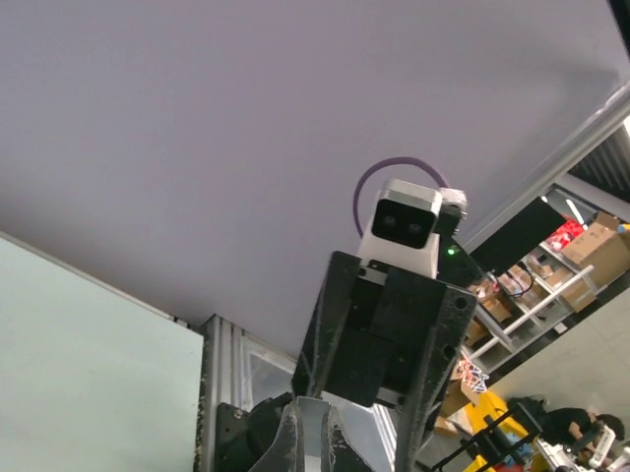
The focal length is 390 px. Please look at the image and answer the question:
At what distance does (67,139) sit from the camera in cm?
47.2

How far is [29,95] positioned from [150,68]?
14.8 centimetres

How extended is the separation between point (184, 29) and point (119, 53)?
7.9 centimetres

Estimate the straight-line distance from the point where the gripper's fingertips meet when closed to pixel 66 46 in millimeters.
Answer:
447

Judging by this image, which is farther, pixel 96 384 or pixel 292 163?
pixel 292 163

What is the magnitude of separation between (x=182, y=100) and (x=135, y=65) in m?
0.061

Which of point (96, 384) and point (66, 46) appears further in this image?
point (66, 46)

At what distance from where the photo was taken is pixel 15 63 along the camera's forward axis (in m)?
0.427

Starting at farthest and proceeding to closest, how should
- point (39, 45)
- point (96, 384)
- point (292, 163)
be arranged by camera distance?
point (292, 163), point (39, 45), point (96, 384)

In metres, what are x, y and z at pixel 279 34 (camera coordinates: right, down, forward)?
(-0.045, -0.236, 0.441)

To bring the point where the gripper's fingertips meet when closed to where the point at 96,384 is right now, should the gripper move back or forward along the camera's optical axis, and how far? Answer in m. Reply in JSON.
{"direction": "back", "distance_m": 0.117}

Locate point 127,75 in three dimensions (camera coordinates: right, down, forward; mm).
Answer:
(-220, -189, 440)

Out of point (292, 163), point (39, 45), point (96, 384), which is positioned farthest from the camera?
point (292, 163)

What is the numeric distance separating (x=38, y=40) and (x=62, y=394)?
525mm

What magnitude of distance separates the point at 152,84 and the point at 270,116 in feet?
0.475

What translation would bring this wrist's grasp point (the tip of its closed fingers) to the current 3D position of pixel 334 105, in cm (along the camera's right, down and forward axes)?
(2.3, -19.7, 36.5)

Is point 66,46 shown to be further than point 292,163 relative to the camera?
No

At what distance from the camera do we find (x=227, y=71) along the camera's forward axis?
455 mm

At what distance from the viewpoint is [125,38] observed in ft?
1.369

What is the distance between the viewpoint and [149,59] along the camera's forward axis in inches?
17.04

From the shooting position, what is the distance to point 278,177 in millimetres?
563

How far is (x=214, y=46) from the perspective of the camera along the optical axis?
43.5cm

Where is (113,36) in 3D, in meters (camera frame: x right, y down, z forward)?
(-0.223, -0.221, 0.415)

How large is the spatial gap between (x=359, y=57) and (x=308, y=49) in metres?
0.068

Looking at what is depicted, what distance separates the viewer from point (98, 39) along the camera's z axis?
1.363ft

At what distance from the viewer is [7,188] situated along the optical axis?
0.492 m
